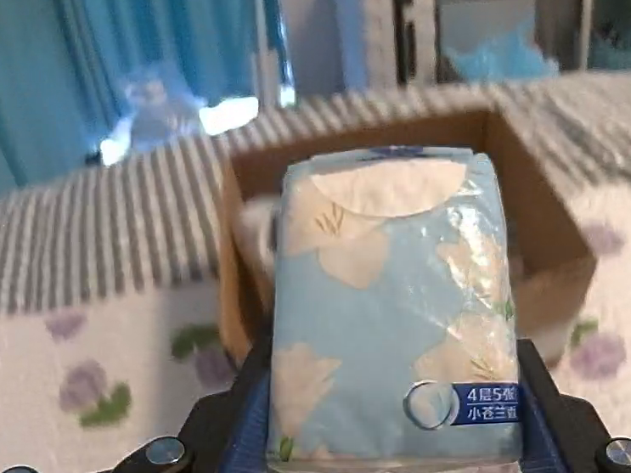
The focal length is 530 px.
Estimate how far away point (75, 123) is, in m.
1.78
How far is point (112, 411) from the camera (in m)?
0.33
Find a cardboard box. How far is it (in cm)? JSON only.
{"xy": [549, 251], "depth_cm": 34.9}
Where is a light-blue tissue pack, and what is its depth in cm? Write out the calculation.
Pixel: (393, 301)
Edges: (274, 310), (513, 310)
Size in the image = 513 − 274 = 239 px
True size ≈ 5.0 cm
Depth = focal length × true size ÷ size in the image = 530 × 5.0 ÷ 239 = 11.1 cm
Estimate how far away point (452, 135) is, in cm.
41.9
